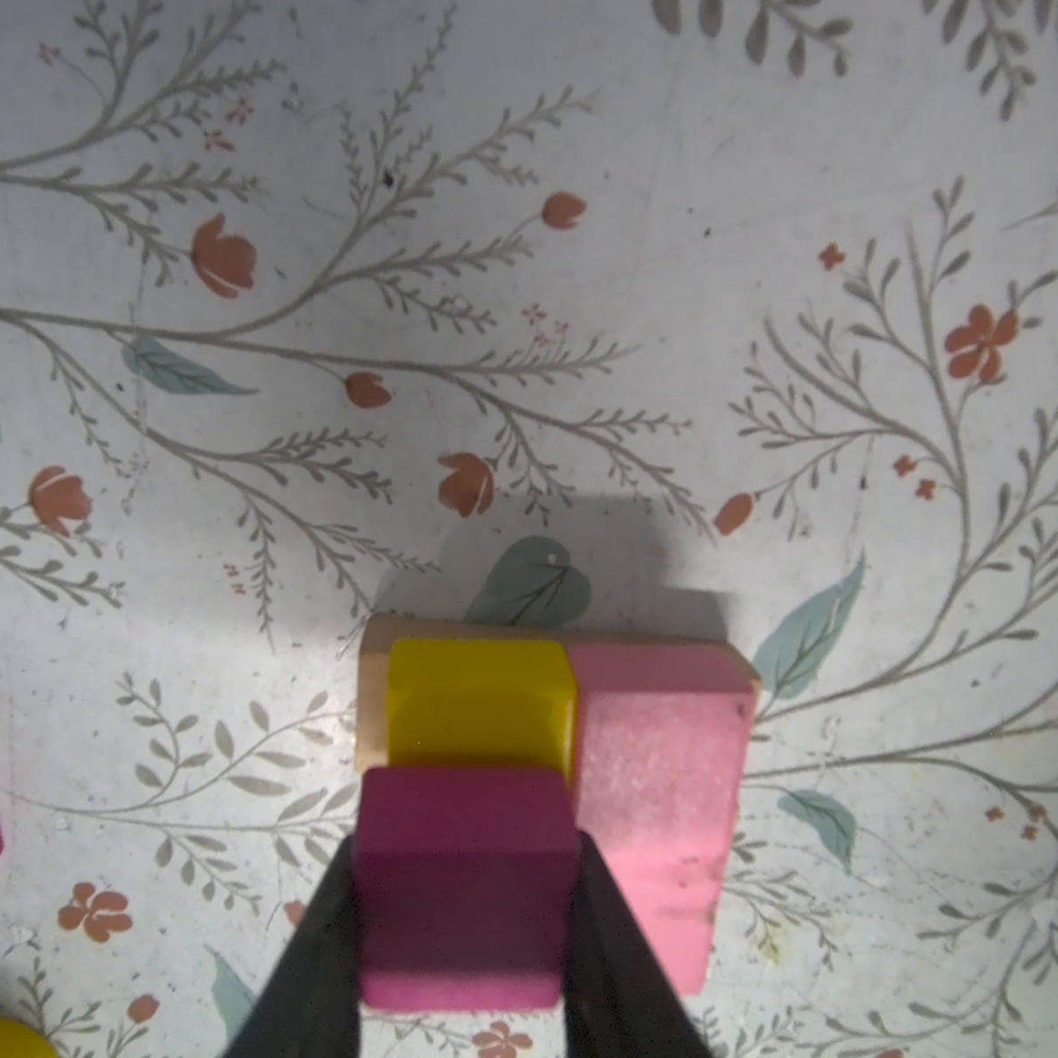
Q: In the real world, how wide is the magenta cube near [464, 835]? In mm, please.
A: around 29 mm
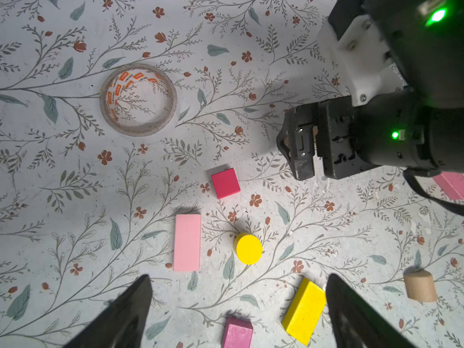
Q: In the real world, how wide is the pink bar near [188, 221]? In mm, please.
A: around 29 mm
